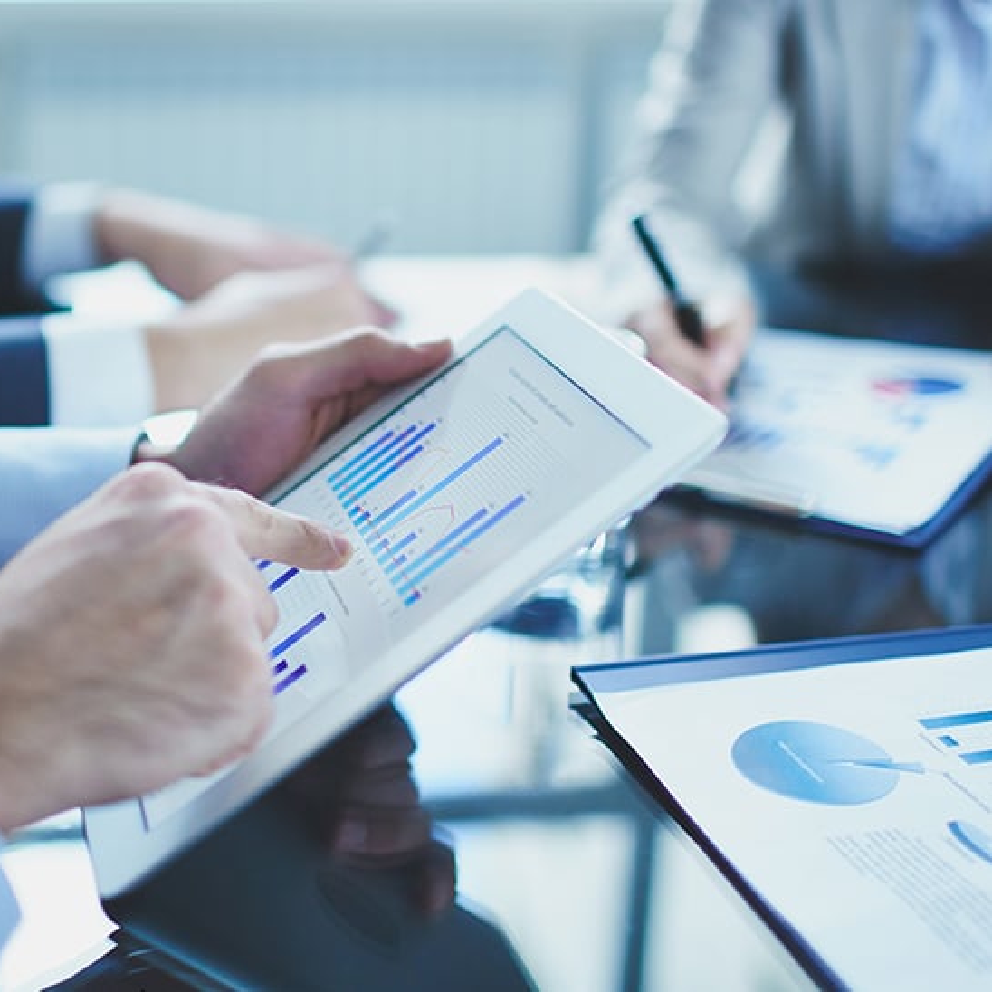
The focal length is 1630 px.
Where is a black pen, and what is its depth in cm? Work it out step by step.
Location: (670, 285)
Edges: (634, 218), (703, 346)
Apparent span = sqrt((703 - 634)^2 + (346 - 218)^2) = 145 px
Real span ≈ 9.5 cm
Depth = focal length * real span / apparent span = 1630 * 9.5 / 145 = 106.8 cm
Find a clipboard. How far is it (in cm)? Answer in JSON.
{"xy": [862, 433], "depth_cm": 100.5}
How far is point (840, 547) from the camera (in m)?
0.899
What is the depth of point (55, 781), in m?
0.623
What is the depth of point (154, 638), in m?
0.638
